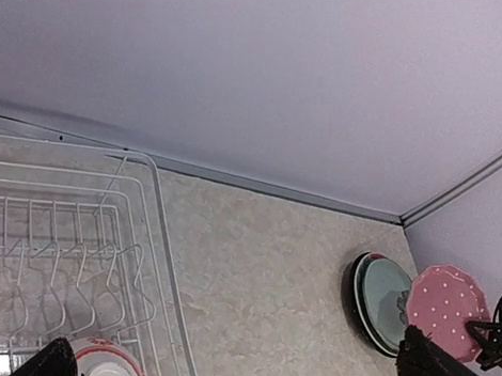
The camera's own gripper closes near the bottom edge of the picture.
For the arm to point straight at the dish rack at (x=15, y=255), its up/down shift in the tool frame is 16.0 centimetres down.
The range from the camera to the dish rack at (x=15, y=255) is 37.3 centimetres.
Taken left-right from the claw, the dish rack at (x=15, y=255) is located 24.5 centimetres to the left.
